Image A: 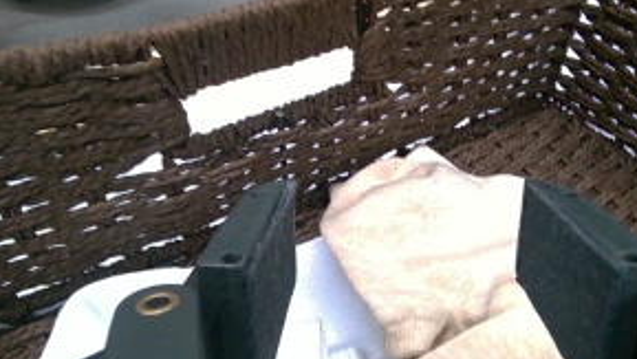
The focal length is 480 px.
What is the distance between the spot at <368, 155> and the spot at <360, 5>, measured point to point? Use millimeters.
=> approx. 80 millimeters
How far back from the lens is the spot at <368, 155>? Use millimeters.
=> approx. 250 millimeters
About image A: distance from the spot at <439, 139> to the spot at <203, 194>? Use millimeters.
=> approx. 137 millimeters
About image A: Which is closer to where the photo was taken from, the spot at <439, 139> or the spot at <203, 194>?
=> the spot at <203, 194>
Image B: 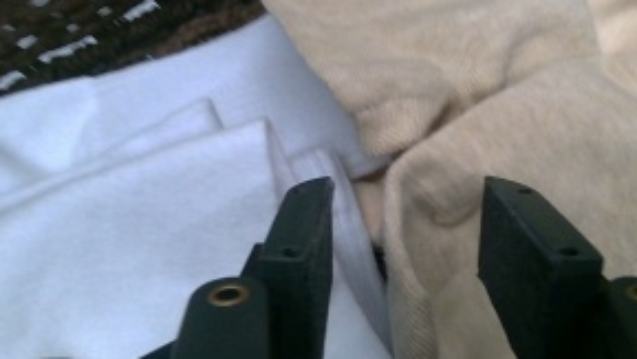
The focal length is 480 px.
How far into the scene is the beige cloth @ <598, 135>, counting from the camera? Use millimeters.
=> approx. 109 millimeters
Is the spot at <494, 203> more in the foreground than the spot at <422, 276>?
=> yes
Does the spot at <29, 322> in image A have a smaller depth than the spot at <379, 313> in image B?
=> no
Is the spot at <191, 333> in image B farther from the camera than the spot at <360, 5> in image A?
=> no
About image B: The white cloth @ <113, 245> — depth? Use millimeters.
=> approx. 116 millimeters
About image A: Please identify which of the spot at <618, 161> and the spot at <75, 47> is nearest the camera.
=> the spot at <75, 47>
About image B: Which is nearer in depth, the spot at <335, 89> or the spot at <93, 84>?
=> the spot at <335, 89>
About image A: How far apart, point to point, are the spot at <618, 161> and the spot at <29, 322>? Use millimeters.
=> approx. 307 millimeters
